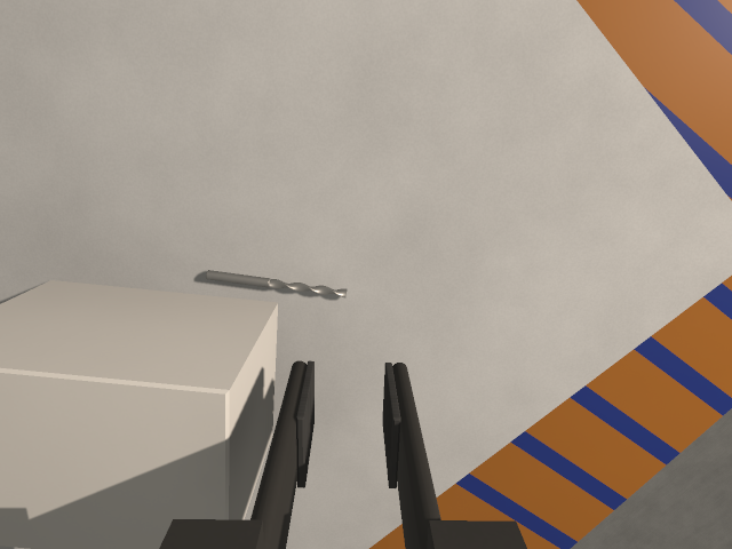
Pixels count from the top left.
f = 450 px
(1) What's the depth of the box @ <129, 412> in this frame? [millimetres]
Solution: 113
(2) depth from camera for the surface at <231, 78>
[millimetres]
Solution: 145
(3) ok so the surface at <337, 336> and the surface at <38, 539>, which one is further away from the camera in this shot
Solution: surface at <337, 336>
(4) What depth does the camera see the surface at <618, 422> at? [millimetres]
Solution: 183
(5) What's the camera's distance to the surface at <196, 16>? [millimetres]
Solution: 140
